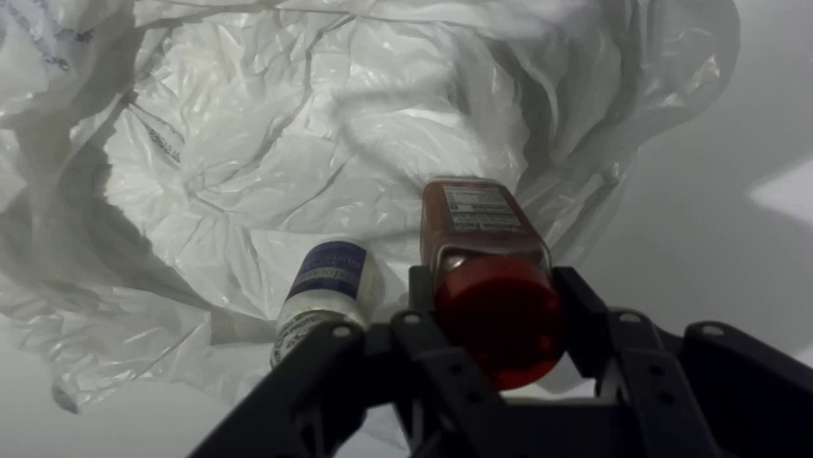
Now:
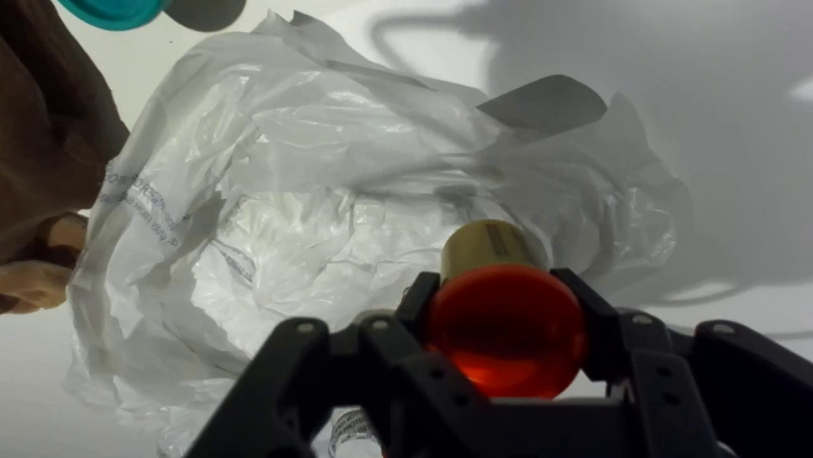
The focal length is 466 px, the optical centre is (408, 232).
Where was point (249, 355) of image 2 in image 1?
[180, 273]
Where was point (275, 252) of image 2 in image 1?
[210, 118]
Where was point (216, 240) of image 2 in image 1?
[134, 105]
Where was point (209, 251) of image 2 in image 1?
[126, 120]
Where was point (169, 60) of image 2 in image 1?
out of view
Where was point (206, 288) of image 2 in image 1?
[125, 178]
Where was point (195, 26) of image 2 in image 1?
out of view
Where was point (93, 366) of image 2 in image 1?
out of view
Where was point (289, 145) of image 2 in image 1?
out of view
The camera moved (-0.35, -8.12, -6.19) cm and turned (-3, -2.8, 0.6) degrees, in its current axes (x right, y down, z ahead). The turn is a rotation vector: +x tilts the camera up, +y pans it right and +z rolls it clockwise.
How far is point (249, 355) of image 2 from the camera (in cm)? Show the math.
Match in image 1: (180, 273)
Lens distortion: small
Without the rotation = (180, 273) rotated by (3, 2.8, -0.6) degrees = (209, 250)
Disparity in y = 250 - 355 = -105 px
Pixels from centre = 250 - 232 = 18 px
Depth = (focal length * move down - pixels from centre * move ahead) / disparity = (466 * (-8.12) - 18 * (-6.19)) / (-105) = (-3783.92 - (-111.42)) / (-105) = -3672.5 / (-105) = 35.0 cm
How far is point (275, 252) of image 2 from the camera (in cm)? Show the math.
Match in image 1: (210, 118)
Lens distortion: small
Without the rotation = (210, 118) rotated by (3, 2.8, -0.6) degrees = (233, 96)
Disparity in y = 96 - 252 = -156 px
Pixels from centre = 96 - 232 = -136 px
Depth = (focal length * move down - pixels from centre * move ahead) / disparity = (466 * (-8.12) - (-136) * (-6.19)) / (-156) = (-3783.92 - 841.84) / (-156) = -4625.76 / (-156) = 29.7 cm
